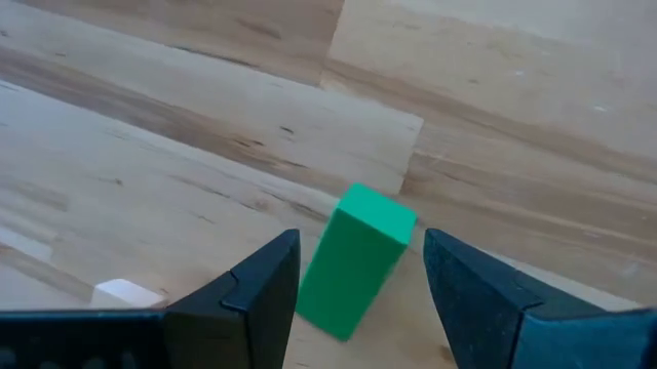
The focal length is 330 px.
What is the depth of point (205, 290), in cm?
6.6
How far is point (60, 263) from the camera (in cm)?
18.2
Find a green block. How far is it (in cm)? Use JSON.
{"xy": [357, 259], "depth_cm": 13.0}
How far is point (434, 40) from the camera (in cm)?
14.1
